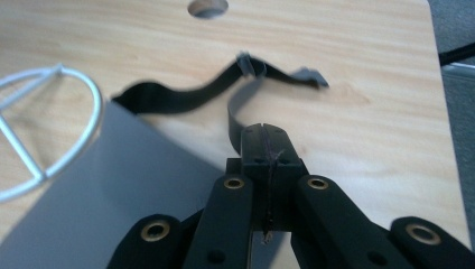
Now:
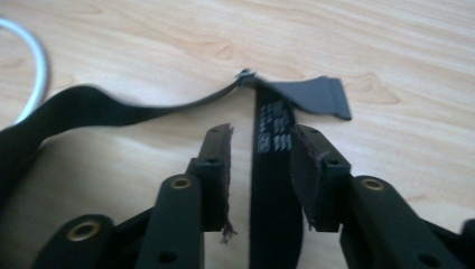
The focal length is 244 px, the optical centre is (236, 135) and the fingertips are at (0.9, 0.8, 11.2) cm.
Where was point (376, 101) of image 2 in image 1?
[351, 103]
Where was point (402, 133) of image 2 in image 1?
[374, 125]
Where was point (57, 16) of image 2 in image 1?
[106, 63]
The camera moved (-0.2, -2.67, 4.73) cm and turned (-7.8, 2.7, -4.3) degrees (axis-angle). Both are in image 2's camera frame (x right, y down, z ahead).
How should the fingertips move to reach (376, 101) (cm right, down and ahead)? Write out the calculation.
In image 1: (351, 103)
Lens distortion: small
Corrected for the turn = (351, 103) rotated by (7.8, -2.7, 4.3) degrees = (343, 78)
Disparity in x = 343 - 376 = -33 px
Pixels from centre = 343 - 236 = 107 px
Depth = (focal length * move right - pixels from centre * move ahead) / disparity = (244 * (-0.2) - 107 * 4.73) / (-33) = (-48.8 - 506.11) / (-33) = -554.91 / (-33) = 16.8 cm
Right of the camera ≈ 9.8 cm
Down from the camera ≈ -2.3 cm
From the fingertips = (right, down, depth) - fingertips = (9.8, -2.3, 16.8) - (0.9, 0.8, 11.2) = (8.9, -3.1, 5.6) cm
Between the fingers? no
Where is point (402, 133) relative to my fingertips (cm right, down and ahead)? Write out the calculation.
In image 1: (374, 125)
Lens distortion: small
Corrected for the turn = (374, 125) rotated by (7.8, -2.7, 4.3) degrees = (362, 102)
Disparity in x = 362 - 402 = -40 px
Pixels from centre = 362 - 236 = 126 px
Depth = (focal length * move right - pixels from centre * move ahead) / disparity = (244 * (-0.2) - 126 * 4.73) / (-40) = (-48.8 - 595.98) / (-40) = -644.78 / (-40) = 16.1 cm
Right of the camera ≈ 11.1 cm
Down from the camera ≈ -0.1 cm
From the fingertips = (right, down, depth) - fingertips = (11.1, -0.1, 16.1) - (0.9, 0.8, 11.2) = (10.2, -0.9, 4.9) cm
Between the fingers? no
